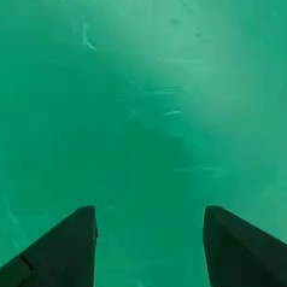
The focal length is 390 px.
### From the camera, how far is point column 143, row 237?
160 millimeters.

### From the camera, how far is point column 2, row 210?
157 millimeters.

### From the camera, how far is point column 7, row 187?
156 millimeters.

